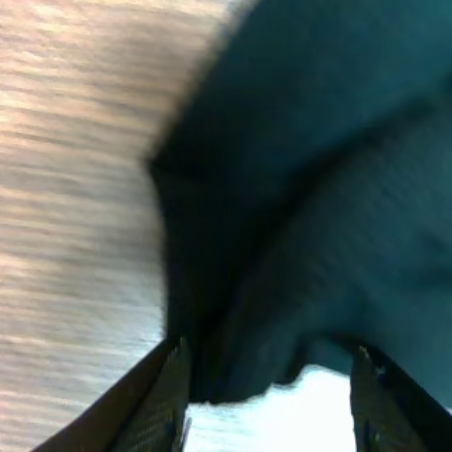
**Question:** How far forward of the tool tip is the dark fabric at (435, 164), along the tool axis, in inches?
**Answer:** 1.4in

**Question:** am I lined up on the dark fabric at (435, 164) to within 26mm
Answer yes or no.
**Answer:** no

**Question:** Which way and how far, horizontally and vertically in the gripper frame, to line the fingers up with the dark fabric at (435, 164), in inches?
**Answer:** right 1.6in and up 1.2in

